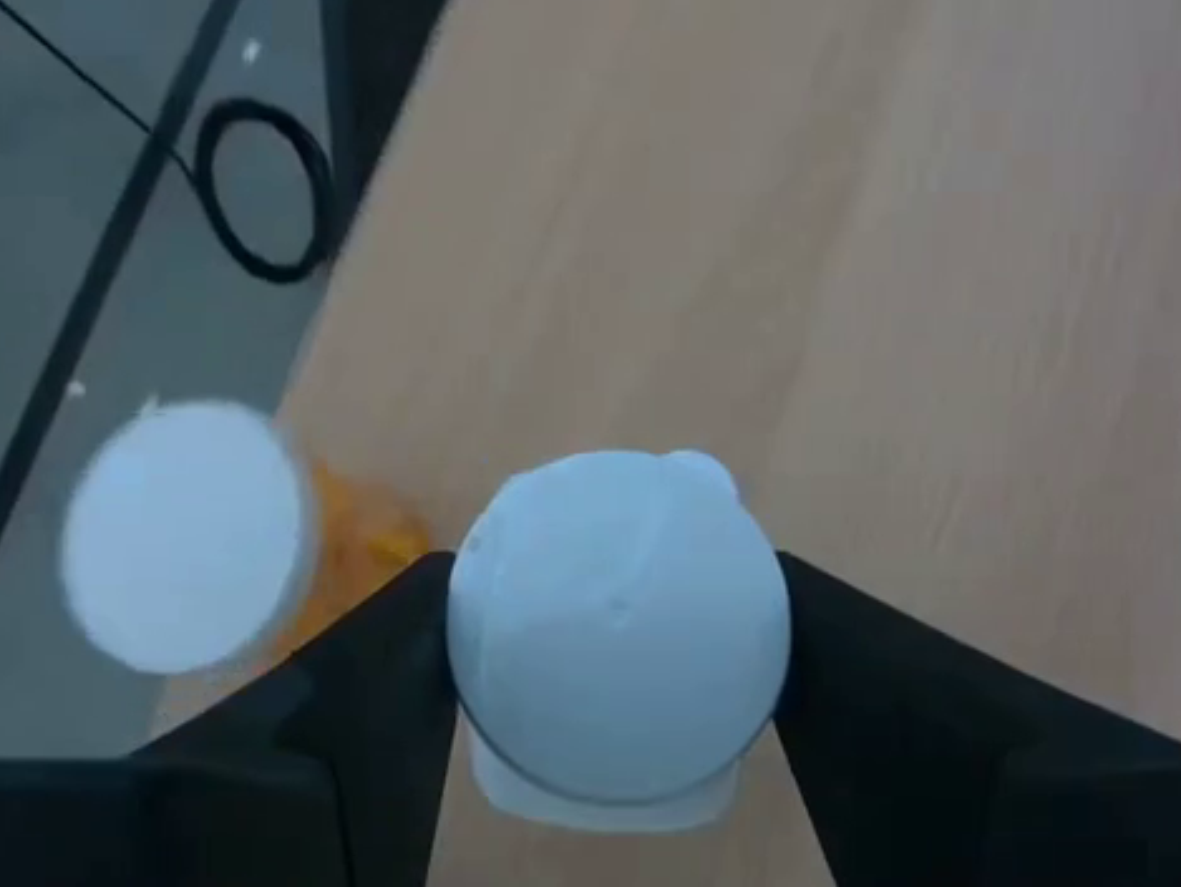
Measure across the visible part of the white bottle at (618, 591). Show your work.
Physical size ~ 4.5 cm
Endpoints: (618, 452), (618, 830)
Apparent size = 830 - 452 = 378 px
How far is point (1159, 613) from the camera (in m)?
0.149
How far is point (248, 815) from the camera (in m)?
0.046
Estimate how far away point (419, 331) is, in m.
0.200
